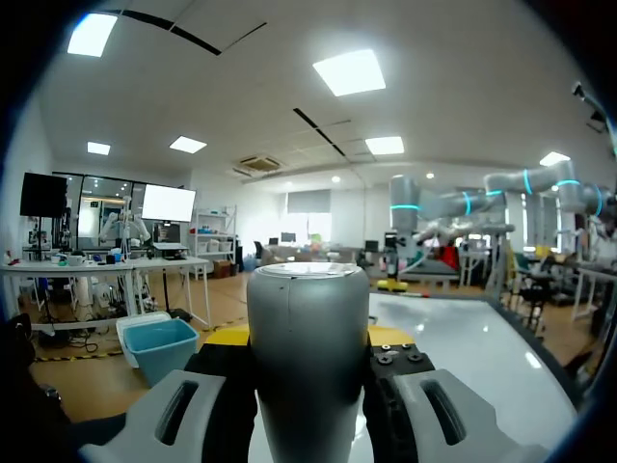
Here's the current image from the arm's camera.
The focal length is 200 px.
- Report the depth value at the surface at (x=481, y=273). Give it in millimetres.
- 3437 mm.
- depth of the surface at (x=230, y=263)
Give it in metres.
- 4.437 m.
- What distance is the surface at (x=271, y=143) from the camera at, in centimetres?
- 325.0 cm.
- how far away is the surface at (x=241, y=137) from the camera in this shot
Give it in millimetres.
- 2959 mm.
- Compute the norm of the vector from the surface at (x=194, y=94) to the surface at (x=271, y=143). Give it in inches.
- 68.1 in.
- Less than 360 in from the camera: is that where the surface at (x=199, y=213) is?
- Yes.
